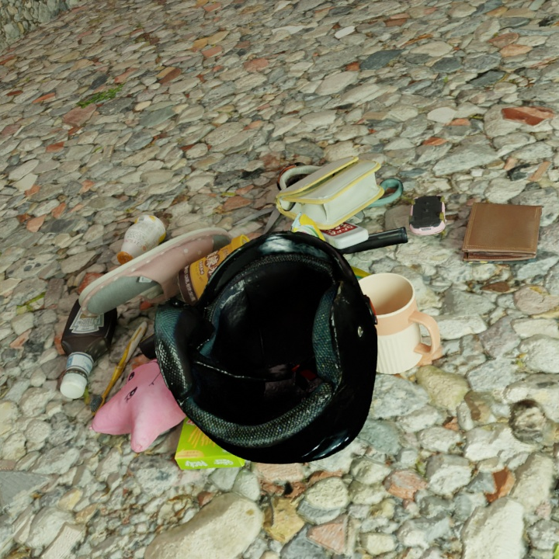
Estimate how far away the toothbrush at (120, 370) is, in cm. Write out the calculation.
Opposite edges: (145, 321), (94, 412)
Real span across the line of sight ≈ 15.9 cm
Span in pixels = √((145 - 94)² + (412 - 321)²) = 104 px
Focal length ≈ 710 px
Depth = focal length · real span / span in pixels = 710 · 15.9 / 104 = 108.5 cm
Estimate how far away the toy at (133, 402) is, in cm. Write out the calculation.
Opposite edges: (156, 360), (99, 433)
Real span across the line of sight ≈ 12.3 cm
Span in pixels = √((156 - 99)² + (433 - 360)²) = 93 px
Depth = focal length · real span / span in pixels = 710 · 12.3 / 93 = 93.9 cm
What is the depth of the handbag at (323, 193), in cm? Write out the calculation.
Opposite edges: (285, 215), (379, 162)
Real span across the line of sight ≈ 18.0 cm
Span in pixels = √((379 - 285)² + (215 - 162)²) = 108 px
Depth = focal length · real span / span in pixels = 710 · 18.0 / 108 = 118.3 cm
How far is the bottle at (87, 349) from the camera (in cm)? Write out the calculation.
Opposite edges: (95, 314), (70, 399)
Real span across the line of sight ≈ 13.9 cm
Span in pixels = √((95 - 70)² + (399 - 314)²) = 89 px
Depth = focal length · real span / span in pixels = 710 · 13.9 / 89 = 110.9 cm
